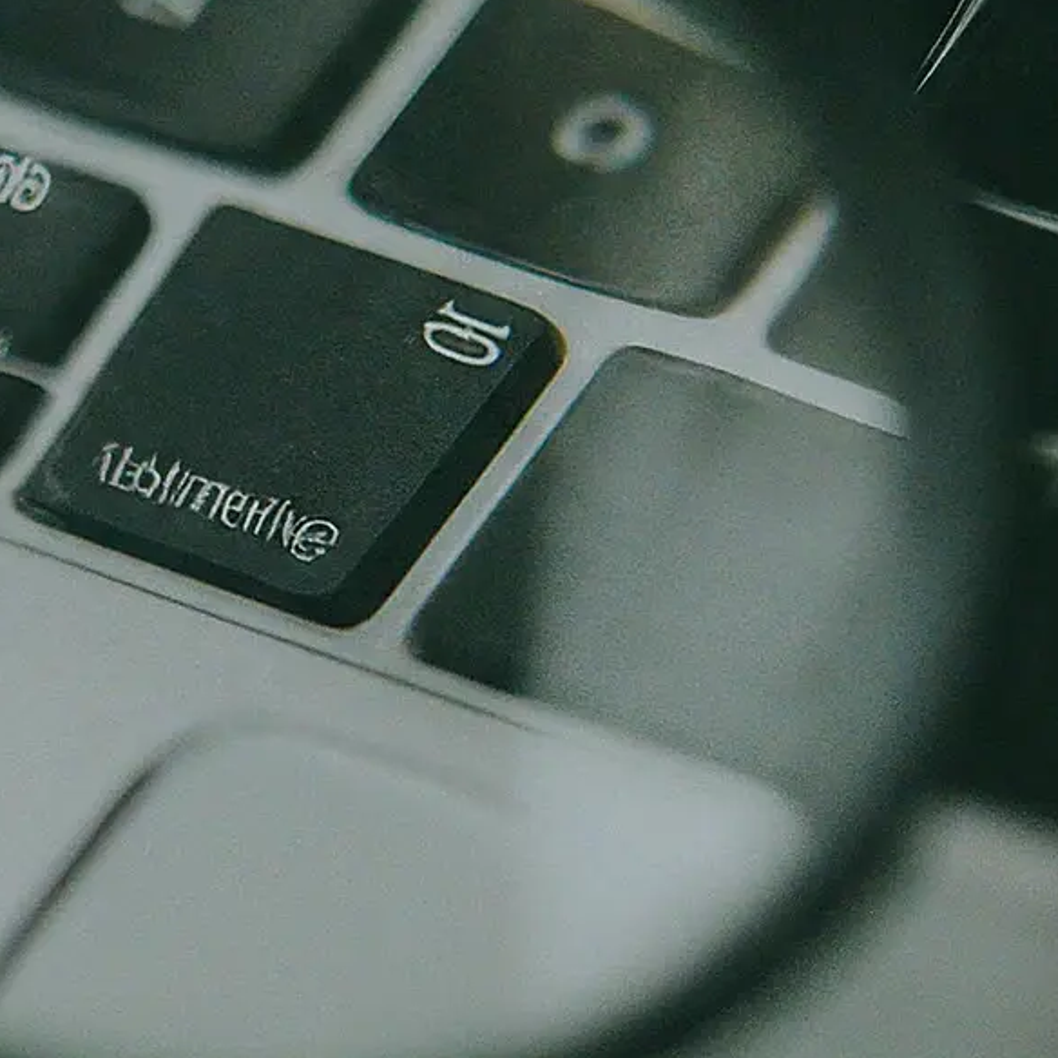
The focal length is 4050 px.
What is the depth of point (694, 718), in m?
0.142
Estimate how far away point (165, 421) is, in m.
0.147
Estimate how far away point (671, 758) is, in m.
0.141
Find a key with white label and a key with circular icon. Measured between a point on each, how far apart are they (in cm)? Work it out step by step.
Key with white label: pixel (294, 419), depth ≈ 14.7 cm
Key with circular icon: pixel (587, 154), depth ≈ 15.5 cm
Offset in the image plane ≈ 1.6 cm
Depth offset = 15.5 - 14.7 = 0.8 cm
Distance = √(offset in the image plane² + depth offset²) = √(1.6² + 0.8²) = 1.8 cm
